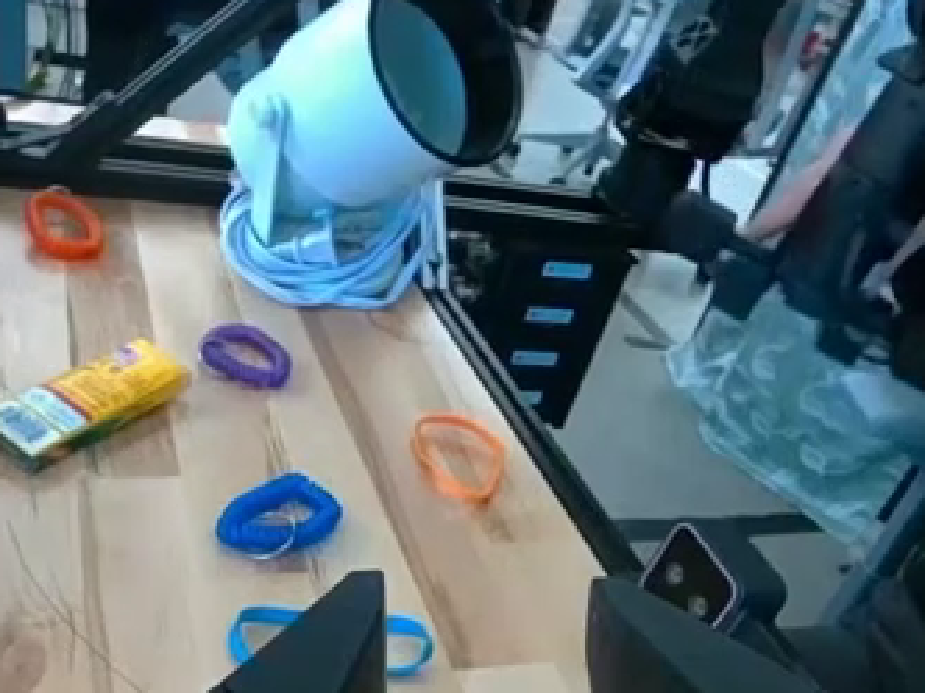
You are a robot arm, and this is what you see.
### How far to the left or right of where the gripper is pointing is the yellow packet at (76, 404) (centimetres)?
16 cm to the left

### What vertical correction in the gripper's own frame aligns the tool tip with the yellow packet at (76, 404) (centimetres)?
5 cm down

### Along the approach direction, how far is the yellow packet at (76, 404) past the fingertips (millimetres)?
290 mm

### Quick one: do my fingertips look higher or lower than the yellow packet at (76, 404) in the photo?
lower

